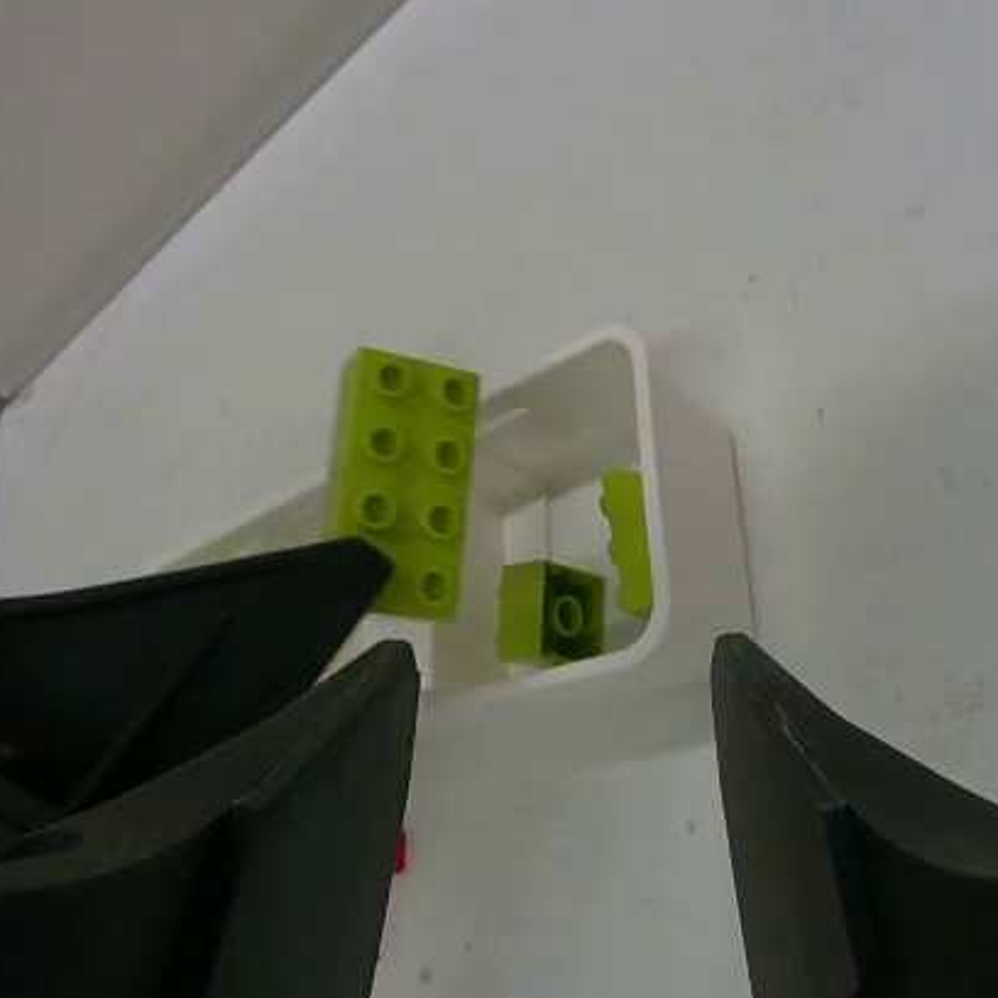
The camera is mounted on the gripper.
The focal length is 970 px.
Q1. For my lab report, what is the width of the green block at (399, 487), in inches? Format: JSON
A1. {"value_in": 1.3}

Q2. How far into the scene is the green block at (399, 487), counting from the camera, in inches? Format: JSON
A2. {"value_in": 9.0}

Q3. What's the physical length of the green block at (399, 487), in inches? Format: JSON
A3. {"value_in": 2.4}

